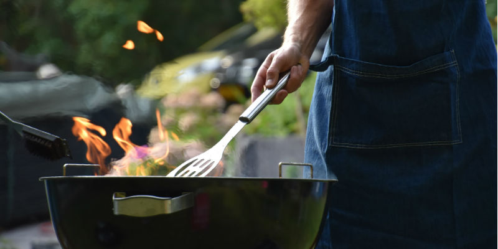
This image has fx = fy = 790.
> Looking at this photo, what's the depth of the metal spatula at x=218, y=148, in cm?
157 centimetres
> Tell me the actual length of the grill handle at x=150, y=204. Answer in cm.
14 centimetres
> So how long's the apron pocket at x=395, y=104, in cm?
27 centimetres
> Report the depth value at the apron pocket at x=395, y=104. Answer in cm.
170 centimetres
